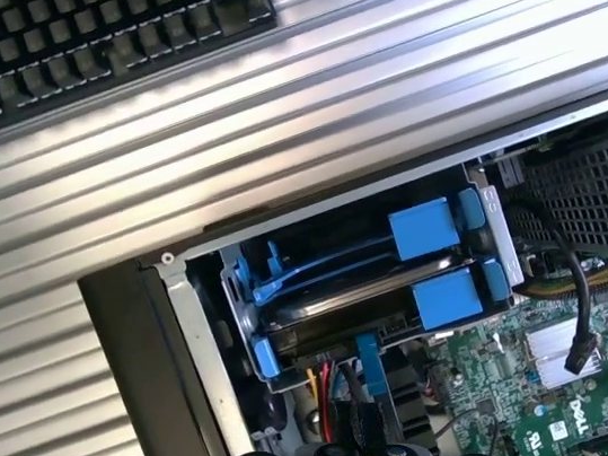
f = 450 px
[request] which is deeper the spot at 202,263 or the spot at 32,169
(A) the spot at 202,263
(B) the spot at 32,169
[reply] B
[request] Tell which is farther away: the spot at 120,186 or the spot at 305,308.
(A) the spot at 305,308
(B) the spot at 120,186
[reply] B
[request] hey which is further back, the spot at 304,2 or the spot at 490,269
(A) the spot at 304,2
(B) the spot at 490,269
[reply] A
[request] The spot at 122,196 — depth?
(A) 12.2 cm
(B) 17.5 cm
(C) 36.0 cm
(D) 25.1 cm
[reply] C
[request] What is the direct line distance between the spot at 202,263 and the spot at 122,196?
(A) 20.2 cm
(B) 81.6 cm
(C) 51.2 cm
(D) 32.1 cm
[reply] A
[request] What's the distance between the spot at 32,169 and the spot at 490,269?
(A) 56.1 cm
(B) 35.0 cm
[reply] B
